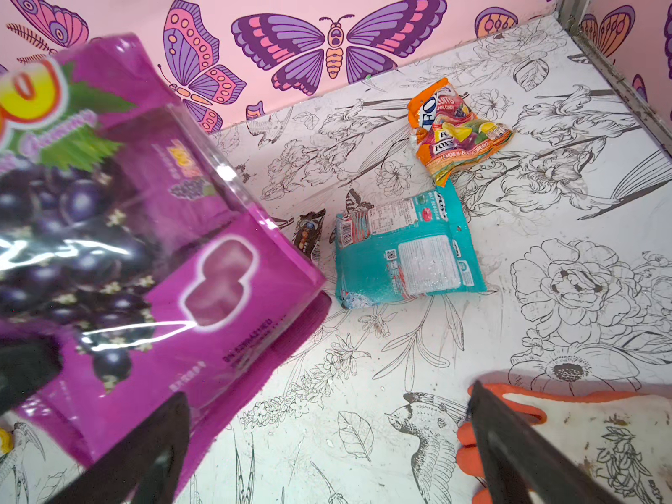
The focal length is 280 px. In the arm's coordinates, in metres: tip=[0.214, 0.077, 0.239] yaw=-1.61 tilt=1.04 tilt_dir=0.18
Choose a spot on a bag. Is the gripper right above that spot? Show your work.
Bag: pixel (85, 240)
Where the gripper would land: (411, 424)
Error right in the picture ≈ -0.069 m
Error up in the picture ≈ 0.043 m
Picture right, in the arm's axes = (cos(yaw), sin(yaw)) = (cos(-1.61), sin(-1.61)) = (-0.039, -0.999)
Picture up, in the arm's axes = (-sin(yaw), cos(yaw)) = (0.999, -0.039)
Move = error right * picture right + error up * picture up = -0.069 * (-0.039, -0.999) + 0.043 * (0.999, -0.039) = (0.046, 0.067) m
New position = tip + move = (0.214, 0.077) + (0.046, 0.067) = (0.260, 0.144) m
Distance to move = sqrt(0.046^2 + 0.067^2) = 0.081 m
Lined up (within 0.02 m)? 0.081 >= 0.02, so no
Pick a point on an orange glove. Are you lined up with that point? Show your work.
Orange glove: pixel (587, 427)
Where the gripper would land: (411, 424)
Error right in the picture ≈ 0.137 m
Error up in the picture ≈ -0.002 m
Picture right, in the arm's axes = (cos(yaw), sin(yaw)) = (cos(-1.61), sin(-1.61)) = (-0.039, -0.999)
Picture up, in the arm's axes = (-sin(yaw), cos(yaw)) = (0.999, -0.039)
Move = error right * picture right + error up * picture up = 0.137 * (-0.039, -0.999) + (-0.002) * (0.999, -0.039) = (-0.007, -0.137) m
New position = tip + move = (0.214, 0.077) + (-0.007, -0.137) = (0.207, -0.060) m
Distance to move = sqrt((-0.007)^2 + (-0.137)^2) = 0.137 m
Lined up (within 0.02 m)? 0.137 >= 0.02, so no
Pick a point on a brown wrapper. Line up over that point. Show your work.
Brown wrapper: pixel (308, 233)
Where the gripper would land: (411, 424)
Error right in the picture ≈ -0.105 m
Error up in the picture ≈ 0.209 m
Picture right, in the arm's axes = (cos(yaw), sin(yaw)) = (cos(-1.61), sin(-1.61)) = (-0.039, -0.999)
Picture up, in the arm's axes = (-sin(yaw), cos(yaw)) = (0.999, -0.039)
Move = error right * picture right + error up * picture up = -0.105 * (-0.039, -0.999) + 0.209 * (0.999, -0.039) = (0.213, 0.097) m
New position = tip + move = (0.214, 0.077) + (0.213, 0.097) = (0.427, 0.174) m
Distance to move = sqrt(0.213^2 + 0.097^2) = 0.234 m
Lined up before moving (within 0.02 m)? 0.234 >= 0.02, so no
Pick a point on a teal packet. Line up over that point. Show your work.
Teal packet: pixel (404, 257)
Where the gripper would land: (411, 424)
Error right in the picture ≈ 0.016 m, after correcting for the viewing angle (in raw pixels, the point is left of the landing spot)
Error up in the picture ≈ 0.156 m
Picture right, in the arm's axes = (cos(yaw), sin(yaw)) = (cos(-1.61), sin(-1.61)) = (-0.039, -0.999)
Picture up, in the arm's axes = (-sin(yaw), cos(yaw)) = (0.999, -0.039)
Move = error right * picture right + error up * picture up = 0.016 * (-0.039, -0.999) + 0.156 * (0.999, -0.039) = (0.155, -0.022) m
New position = tip + move = (0.214, 0.077) + (0.155, -0.022) = (0.369, 0.055) m
Distance to move = sqrt(0.155^2 + (-0.022)^2) = 0.157 m
Lined up before moving (within 0.02 m)? 0.157 >= 0.02, so no
